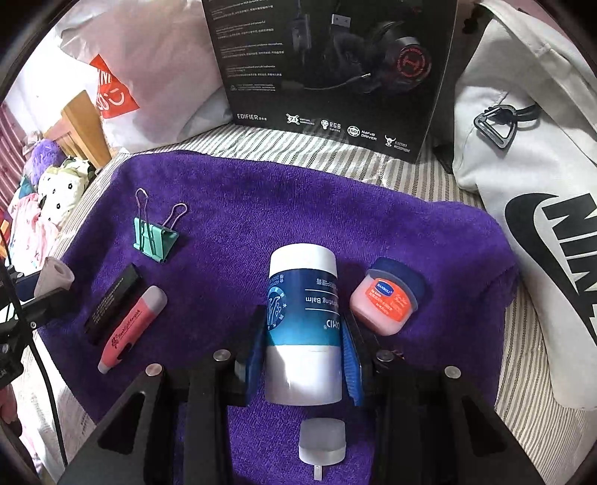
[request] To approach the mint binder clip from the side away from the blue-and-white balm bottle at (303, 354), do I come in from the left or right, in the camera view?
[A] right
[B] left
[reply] [B]
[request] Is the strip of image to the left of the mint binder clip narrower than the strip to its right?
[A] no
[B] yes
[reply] [B]
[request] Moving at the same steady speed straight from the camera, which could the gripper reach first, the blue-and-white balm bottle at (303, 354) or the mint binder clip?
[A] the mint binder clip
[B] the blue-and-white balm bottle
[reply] [B]
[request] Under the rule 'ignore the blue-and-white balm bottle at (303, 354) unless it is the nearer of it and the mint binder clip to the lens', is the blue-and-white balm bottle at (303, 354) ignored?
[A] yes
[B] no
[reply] [B]
